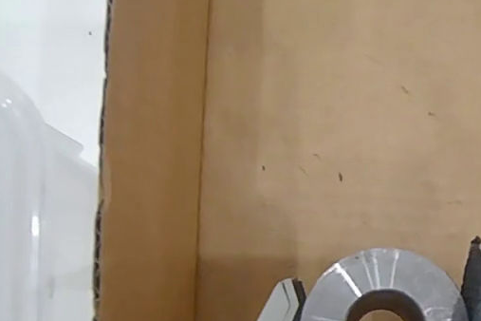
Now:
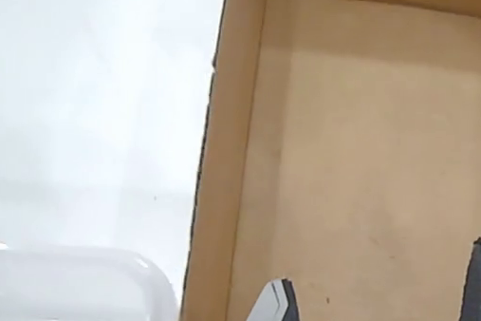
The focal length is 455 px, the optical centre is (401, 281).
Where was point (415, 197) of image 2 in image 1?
[462, 24]
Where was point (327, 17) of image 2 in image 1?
out of view
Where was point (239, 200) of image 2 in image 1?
[208, 30]
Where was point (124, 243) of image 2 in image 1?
[56, 99]
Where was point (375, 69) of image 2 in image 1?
out of view
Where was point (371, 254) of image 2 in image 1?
[400, 109]
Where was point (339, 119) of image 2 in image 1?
out of view
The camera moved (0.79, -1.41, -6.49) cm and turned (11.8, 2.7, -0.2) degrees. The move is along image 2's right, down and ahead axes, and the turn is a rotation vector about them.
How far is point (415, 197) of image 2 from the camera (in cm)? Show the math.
In image 1: (462, 24)
Lens distortion: too large to triangulate
Estimated depth ≈ 25.3 cm
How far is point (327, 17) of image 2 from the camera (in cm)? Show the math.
In image 1: out of view, so can't triangulate
Estimated depth ≈ 26.2 cm
